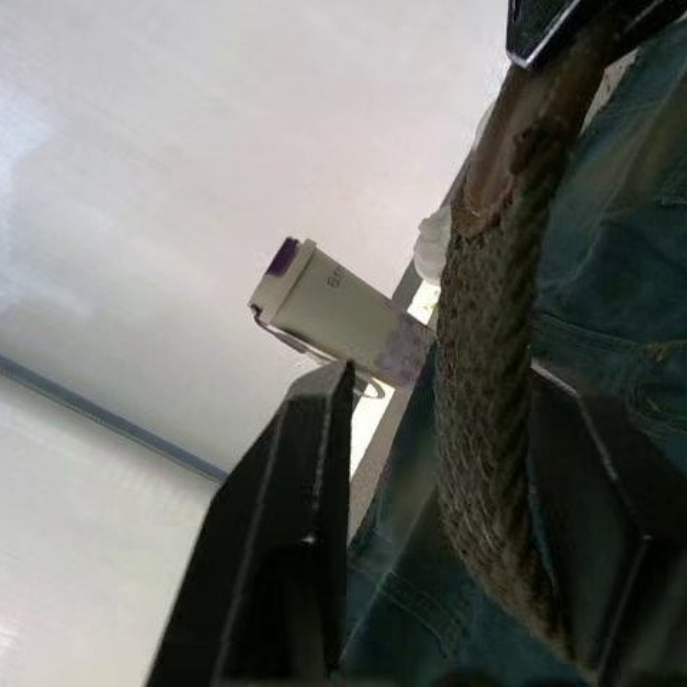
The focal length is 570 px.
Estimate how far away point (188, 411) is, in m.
0.741
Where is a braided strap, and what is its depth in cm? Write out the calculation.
Pixel: (491, 387)
Edges: (494, 599), (545, 67)
Span in the image = √((545 - 494)² + (599 - 67)²) = 534 px
Actual span ≈ 7.7 cm
Depth = focal length × actual span / span in the image = 570 × 7.7 / 534 = 8.2 cm
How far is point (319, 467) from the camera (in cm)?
6.8
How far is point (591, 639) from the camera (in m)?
0.070
